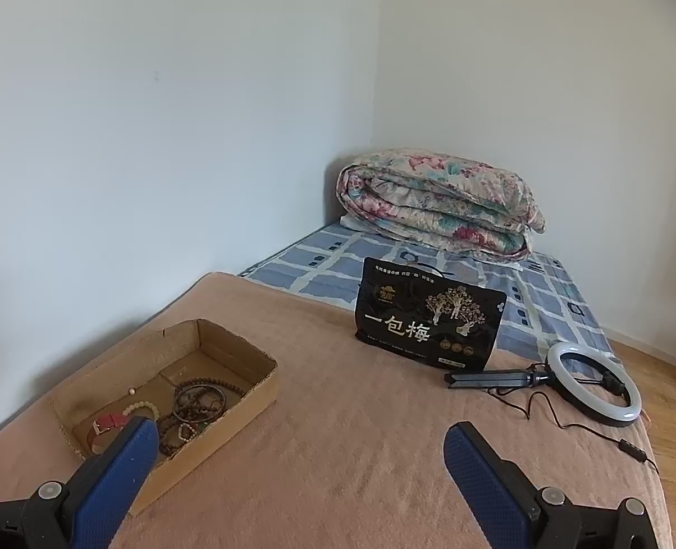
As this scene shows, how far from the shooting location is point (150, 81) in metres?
0.444

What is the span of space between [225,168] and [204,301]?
291 millimetres

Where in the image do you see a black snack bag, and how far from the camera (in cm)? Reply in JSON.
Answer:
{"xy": [428, 323], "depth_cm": 53.4}

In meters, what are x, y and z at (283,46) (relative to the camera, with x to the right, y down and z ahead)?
(-0.120, -0.608, 0.761)

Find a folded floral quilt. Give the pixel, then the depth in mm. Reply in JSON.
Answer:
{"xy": [441, 203], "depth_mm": 1140}

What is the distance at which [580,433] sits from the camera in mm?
417

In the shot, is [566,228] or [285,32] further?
[566,228]

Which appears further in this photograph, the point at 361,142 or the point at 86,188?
the point at 361,142

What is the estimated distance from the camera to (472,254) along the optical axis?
1156 mm

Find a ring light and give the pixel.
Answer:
(592, 380)

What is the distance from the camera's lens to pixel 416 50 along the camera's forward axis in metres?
1.351

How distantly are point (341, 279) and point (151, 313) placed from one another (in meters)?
0.448

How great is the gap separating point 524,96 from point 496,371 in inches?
53.82

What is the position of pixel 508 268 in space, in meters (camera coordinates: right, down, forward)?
(0.609, -0.038, 1.132)

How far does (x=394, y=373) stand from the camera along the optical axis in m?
0.522

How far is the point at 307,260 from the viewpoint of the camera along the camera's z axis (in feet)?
3.153

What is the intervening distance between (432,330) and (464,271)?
561 millimetres

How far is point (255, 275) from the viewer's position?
2.687ft

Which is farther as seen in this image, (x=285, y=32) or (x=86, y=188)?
(x=285, y=32)

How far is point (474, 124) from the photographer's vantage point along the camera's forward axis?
54.71 inches
